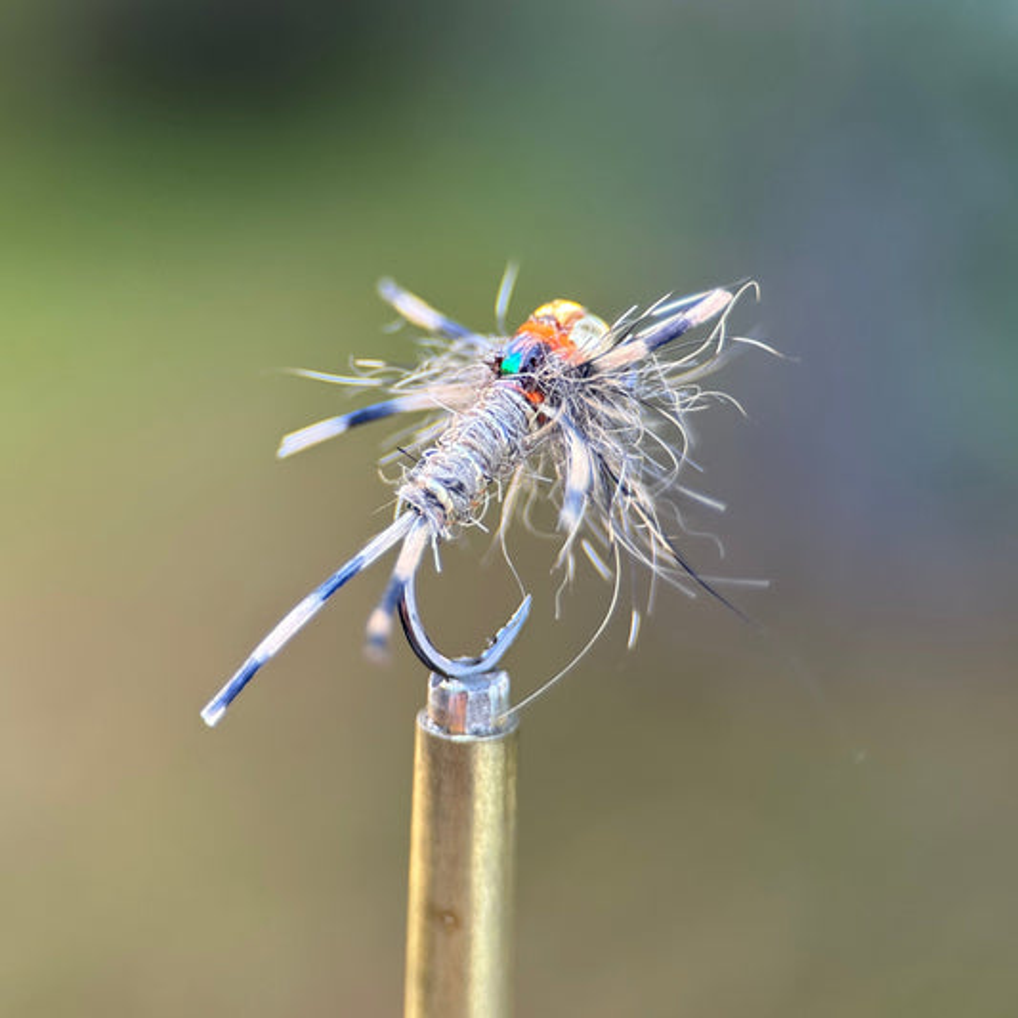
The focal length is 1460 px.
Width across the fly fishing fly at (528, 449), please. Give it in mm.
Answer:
~20 millimetres.
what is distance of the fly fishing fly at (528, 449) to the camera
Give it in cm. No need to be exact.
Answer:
~6 centimetres.
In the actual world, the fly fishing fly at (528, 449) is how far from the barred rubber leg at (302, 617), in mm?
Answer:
~16 millimetres.
